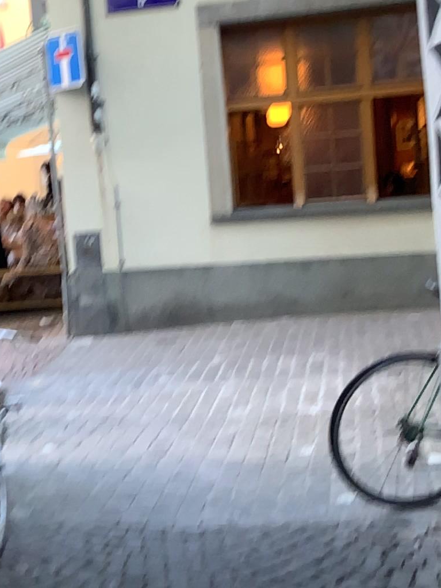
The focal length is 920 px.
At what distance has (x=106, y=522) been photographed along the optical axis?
402cm

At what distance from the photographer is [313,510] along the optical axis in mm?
4060

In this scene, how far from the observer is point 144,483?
15.0 ft

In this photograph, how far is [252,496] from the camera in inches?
169

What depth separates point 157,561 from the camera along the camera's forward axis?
3.57 meters
